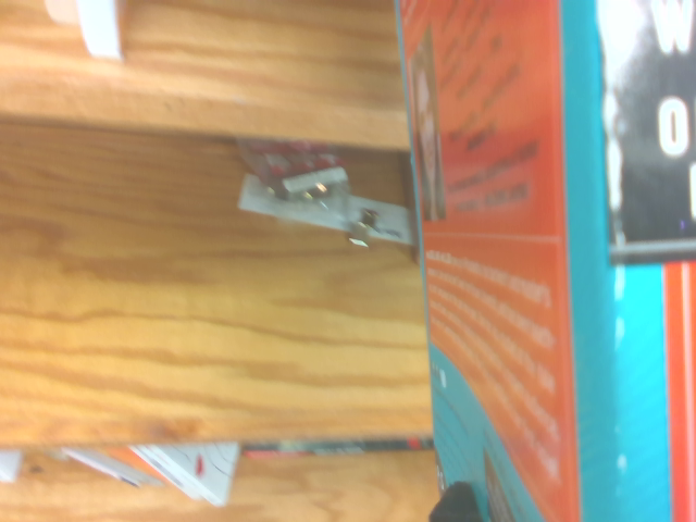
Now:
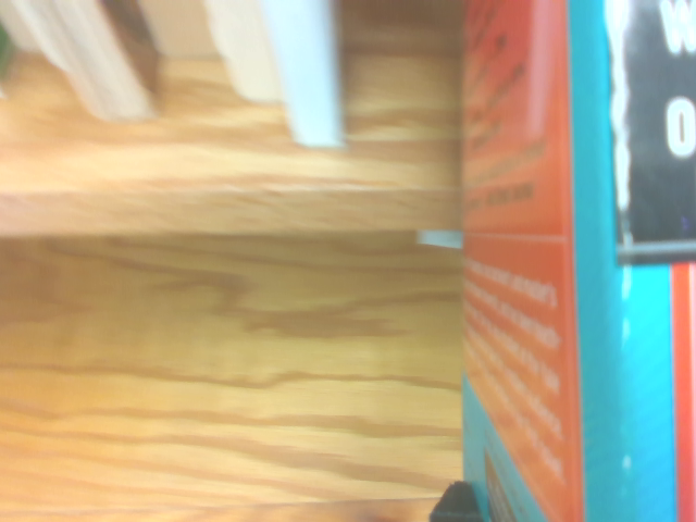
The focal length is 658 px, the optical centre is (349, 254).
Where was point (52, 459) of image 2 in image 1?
out of view
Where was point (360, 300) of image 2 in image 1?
[176, 254]
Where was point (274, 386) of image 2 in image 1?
[85, 321]
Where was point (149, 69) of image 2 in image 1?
out of view
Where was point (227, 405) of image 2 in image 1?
[38, 334]
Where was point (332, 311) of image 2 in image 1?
[148, 261]
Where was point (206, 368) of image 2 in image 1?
[19, 302]
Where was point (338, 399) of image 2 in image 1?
[146, 335]
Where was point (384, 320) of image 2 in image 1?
[196, 271]
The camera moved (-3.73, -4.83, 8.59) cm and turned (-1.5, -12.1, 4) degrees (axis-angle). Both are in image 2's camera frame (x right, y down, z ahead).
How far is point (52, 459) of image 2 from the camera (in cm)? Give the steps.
Same point in image 1: out of view, so can't triangulate
Depth ≈ 46.2 cm
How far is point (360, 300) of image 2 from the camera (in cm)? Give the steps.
Same point in image 1: (176, 254)
Lens distortion: small
Without the rotation = (176, 254) rotated by (1.5, 12.1, -4) degrees = (318, 244)
Shift in y = 244 - 300 = -56 px
Pixels from centre = 244 - 254 = -10 px
Depth = (focal length * move down - pixels from centre * move ahead) / shift = (658 * (-4.83) - (-10) * 8.59) / (-56) = (-3178.14 - (-85.9)) / (-56) = -3092.24 / (-56) = 55.2 cm
